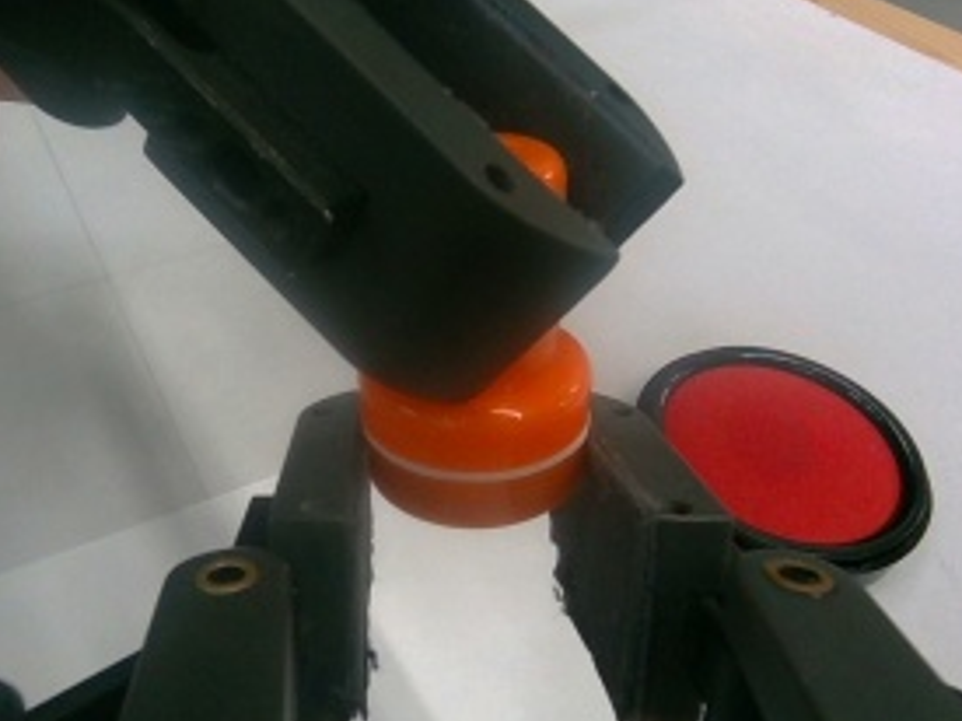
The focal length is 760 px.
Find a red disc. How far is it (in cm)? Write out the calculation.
Location: (788, 453)
Opposite edges: (706, 372), (869, 535)
Apparent size = sqrt((869 - 706)^2 + (535 - 372)^2) = 231 px
Real size: about 5.4 cm
Distance from the camera = focal length * real size / apparent size = 760 * 5.4 / 231 = 17.8 cm
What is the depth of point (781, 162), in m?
0.29
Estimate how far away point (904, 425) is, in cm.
18.5
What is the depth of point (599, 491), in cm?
8.3
